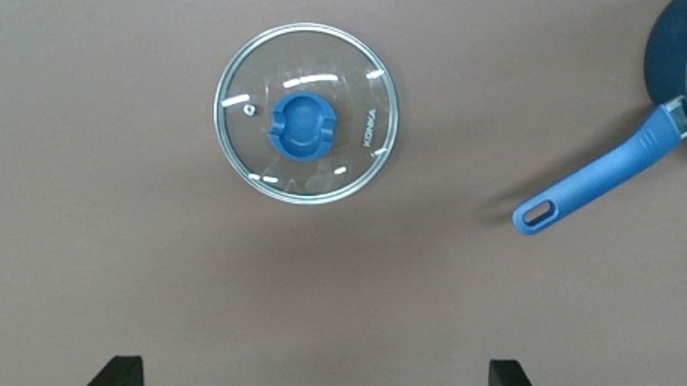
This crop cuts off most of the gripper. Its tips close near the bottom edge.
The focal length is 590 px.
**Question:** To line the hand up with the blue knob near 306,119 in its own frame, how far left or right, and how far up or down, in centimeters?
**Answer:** 3 centimeters left; 6 centimeters up.

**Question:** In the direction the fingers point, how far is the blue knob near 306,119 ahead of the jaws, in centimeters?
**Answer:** 35 centimeters.

